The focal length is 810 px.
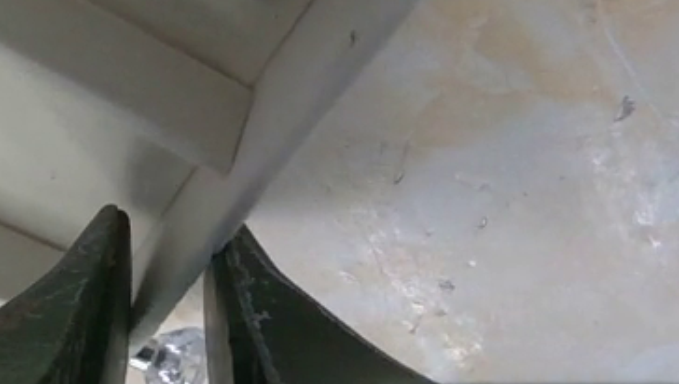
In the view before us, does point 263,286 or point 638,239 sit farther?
point 638,239

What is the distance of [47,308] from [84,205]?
0.206 feet

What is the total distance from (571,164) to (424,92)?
2.6 cm

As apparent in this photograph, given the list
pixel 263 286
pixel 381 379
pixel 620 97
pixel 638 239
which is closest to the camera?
pixel 381 379

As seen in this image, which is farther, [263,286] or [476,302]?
[476,302]

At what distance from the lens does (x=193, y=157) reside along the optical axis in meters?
0.117

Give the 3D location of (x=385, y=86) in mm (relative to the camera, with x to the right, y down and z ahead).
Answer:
(7, -17, 128)

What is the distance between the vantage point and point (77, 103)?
132 millimetres

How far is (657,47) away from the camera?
118 mm

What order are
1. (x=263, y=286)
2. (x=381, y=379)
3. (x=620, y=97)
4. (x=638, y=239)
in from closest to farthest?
(x=381, y=379)
(x=263, y=286)
(x=620, y=97)
(x=638, y=239)

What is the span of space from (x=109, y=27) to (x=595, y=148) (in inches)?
3.03

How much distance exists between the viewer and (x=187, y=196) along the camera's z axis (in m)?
0.137

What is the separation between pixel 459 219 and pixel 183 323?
0.067 meters

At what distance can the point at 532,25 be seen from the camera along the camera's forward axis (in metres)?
0.118

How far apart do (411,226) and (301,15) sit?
0.049 metres

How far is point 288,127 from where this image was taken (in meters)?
0.108

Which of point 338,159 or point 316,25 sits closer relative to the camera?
point 316,25

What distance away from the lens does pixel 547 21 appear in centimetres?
11.7

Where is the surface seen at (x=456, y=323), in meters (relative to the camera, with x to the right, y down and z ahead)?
(0.022, 0.025, 0.168)

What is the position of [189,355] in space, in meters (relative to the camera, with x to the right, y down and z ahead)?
(-0.035, 0.037, 0.187)

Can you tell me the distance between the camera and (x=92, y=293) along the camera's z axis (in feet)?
0.319

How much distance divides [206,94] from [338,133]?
2.6 cm

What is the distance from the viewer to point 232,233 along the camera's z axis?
12.1 centimetres
